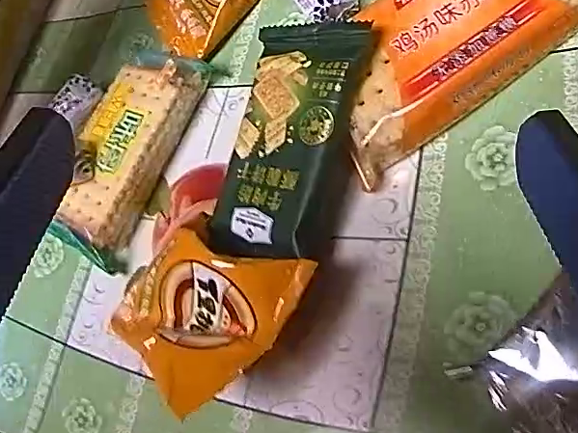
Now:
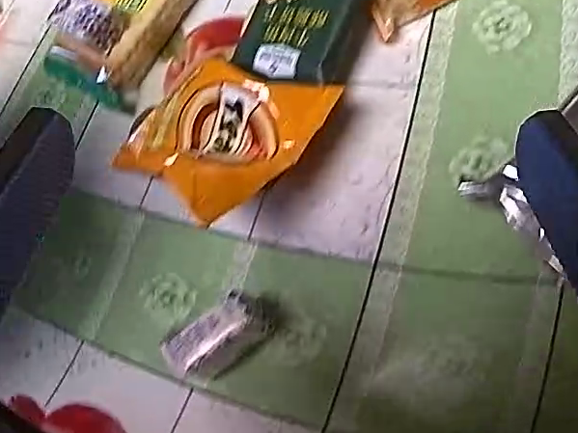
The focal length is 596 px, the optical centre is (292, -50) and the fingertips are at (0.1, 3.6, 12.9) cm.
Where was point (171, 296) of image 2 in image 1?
out of view
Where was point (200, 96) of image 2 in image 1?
[175, 272]
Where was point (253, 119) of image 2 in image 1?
[228, 297]
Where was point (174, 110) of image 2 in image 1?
[153, 284]
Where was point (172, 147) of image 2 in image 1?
[156, 320]
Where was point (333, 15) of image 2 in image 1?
[304, 176]
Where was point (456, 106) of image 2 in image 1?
[451, 258]
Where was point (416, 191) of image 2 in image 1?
[409, 356]
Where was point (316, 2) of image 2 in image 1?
[286, 160]
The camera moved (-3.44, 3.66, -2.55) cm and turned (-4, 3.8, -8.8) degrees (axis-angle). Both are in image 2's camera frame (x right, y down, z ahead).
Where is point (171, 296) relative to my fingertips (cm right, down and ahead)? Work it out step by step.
In image 1: out of view, so can't triangulate
Depth ≈ 18.1 cm
Right of the camera ≈ -4.2 cm
Down from the camera ≈ 12.2 cm
From the fingertips = (right, down, depth) - fingertips = (-4.2, 12.2, 18.1) - (0.1, 3.6, 12.9) = (-4.3, 8.6, 5.2) cm
Between the fingers? no
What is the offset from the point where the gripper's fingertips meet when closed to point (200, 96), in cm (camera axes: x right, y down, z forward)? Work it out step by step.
In image 1: (175, 272)
Lens distortion: too large to triangulate
Depth ≈ 20.8 cm
Right of the camera ≈ -3.3 cm
Down from the camera ≈ 5.3 cm
From the fingertips = (right, down, depth) - fingertips = (-3.3, 5.3, 20.8) - (0.1, 3.6, 12.9) = (-3.4, 1.7, 7.9) cm
Between the fingers? no
